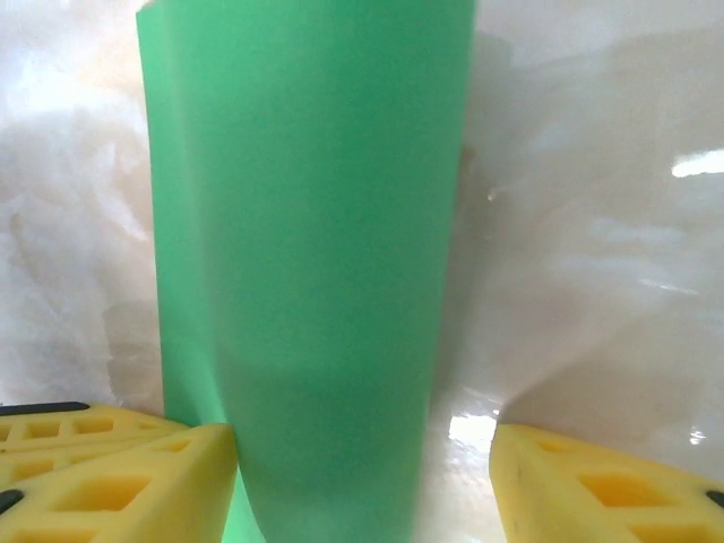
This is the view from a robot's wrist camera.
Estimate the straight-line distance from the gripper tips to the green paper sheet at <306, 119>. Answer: The gap is 2.6 in.
